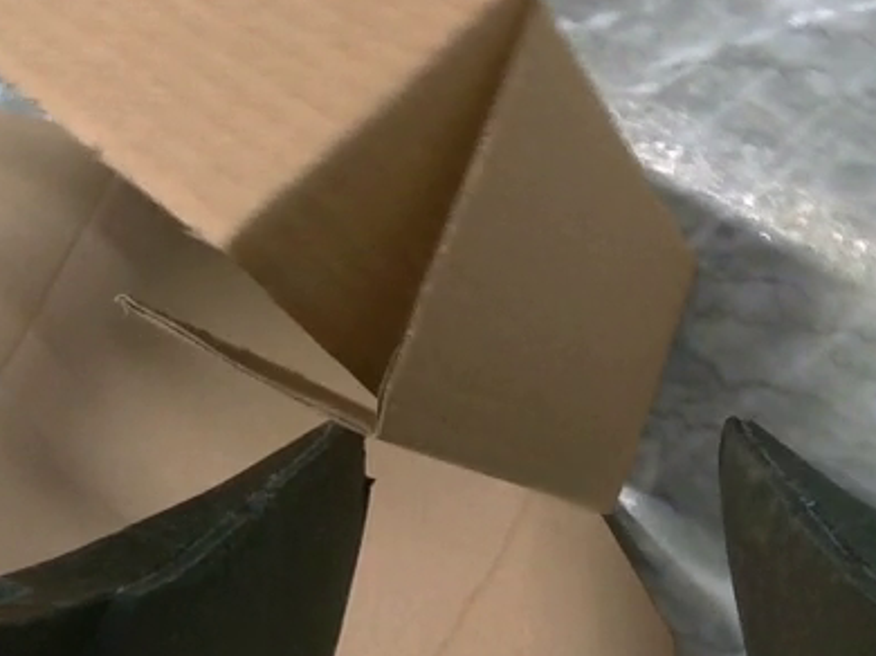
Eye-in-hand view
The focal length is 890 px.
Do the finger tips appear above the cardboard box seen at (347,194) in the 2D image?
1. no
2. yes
1.
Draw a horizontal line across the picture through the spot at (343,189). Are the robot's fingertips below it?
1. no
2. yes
2.
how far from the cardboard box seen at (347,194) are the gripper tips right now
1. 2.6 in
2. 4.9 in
1.
